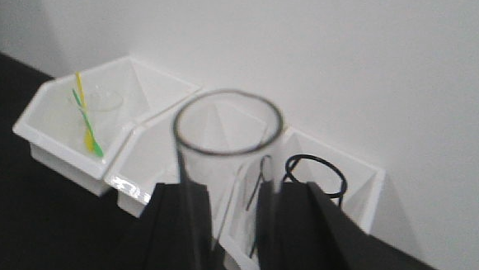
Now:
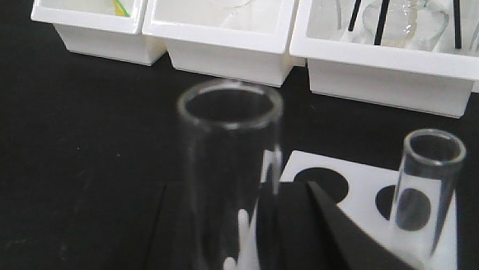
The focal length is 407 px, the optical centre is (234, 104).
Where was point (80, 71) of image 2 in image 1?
[38, 185]
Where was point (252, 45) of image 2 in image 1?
hidden
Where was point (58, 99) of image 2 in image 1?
[13, 213]
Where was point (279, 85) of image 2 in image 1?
hidden
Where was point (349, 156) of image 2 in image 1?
out of view
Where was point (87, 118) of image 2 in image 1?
[35, 243]
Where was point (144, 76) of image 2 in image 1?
[92, 209]
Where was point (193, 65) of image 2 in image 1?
[135, 213]
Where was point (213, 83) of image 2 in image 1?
hidden
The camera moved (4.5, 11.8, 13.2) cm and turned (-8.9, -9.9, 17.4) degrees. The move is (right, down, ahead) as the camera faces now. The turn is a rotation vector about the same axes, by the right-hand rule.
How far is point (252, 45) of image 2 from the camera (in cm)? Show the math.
Match in image 1: hidden, so can't triangulate
Depth ~ 36.7 cm
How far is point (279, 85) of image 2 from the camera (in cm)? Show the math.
Match in image 1: hidden, so can't triangulate
Depth ~ 40.6 cm
